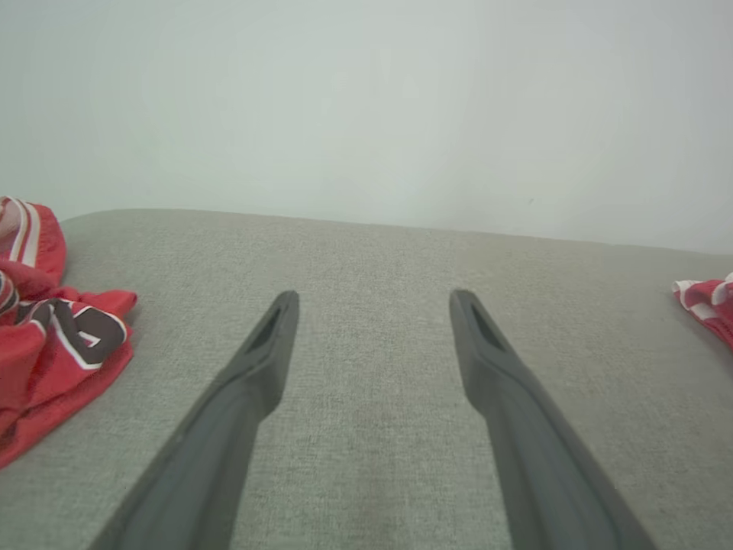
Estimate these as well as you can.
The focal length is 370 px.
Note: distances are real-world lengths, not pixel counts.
The spot at pixel (x=361, y=30) and the spot at pixel (x=172, y=370) sit about 45.5 centimeters from each other.
The spot at pixel (x=471, y=435) lies at a distance from the spot at pixel (x=272, y=136) of about 47.7 centimeters.
The range from the camera to the spot at pixel (x=104, y=510) is 14.8 centimeters.
The nearer to the camera, of the spot at pixel (x=361, y=30) and the spot at pixel (x=148, y=398), is the spot at pixel (x=148, y=398).
Relative to the camera, the spot at pixel (x=272, y=136) sits at a depth of 52.6 centimeters.
